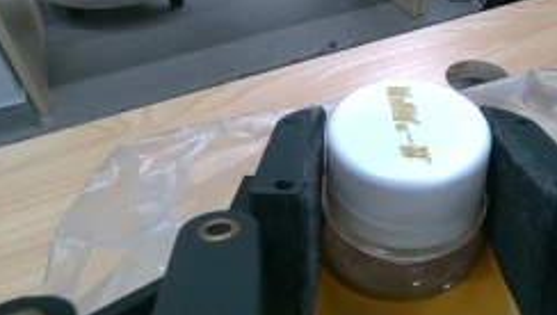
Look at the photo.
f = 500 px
Which one is farther, camera-wise: pixel (x=466, y=142) or pixel (x=236, y=69)?

pixel (x=236, y=69)

Distance of pixel (x=382, y=65) from the lens? (Unit: centimetres) Digits only.

39.1

How far is the white cap located at (x=409, y=131) away from the bottle located at (x=402, y=302)? (Unit: centimetres) Digits only.

2.8

In terms of distance from the camera, does pixel (x=1, y=286) exceed the white cap located at (x=409, y=131)? Return a boolean.

true

Is pixel (x=268, y=126) located more distant from the camera compared to pixel (x=181, y=272)? Return a boolean.

true

Distance of the bottle located at (x=402, y=302) from the lens? (Unit: centimetres) Digits only.

8.0

How far is it from pixel (x=466, y=142) over to pixel (x=181, y=272)? (Unit: centimetres) Digits only.

4.3

How far apart, point to point, are pixel (x=382, y=183) and pixel (x=382, y=65)? (Unit: centimetres) Digits only.

34.0

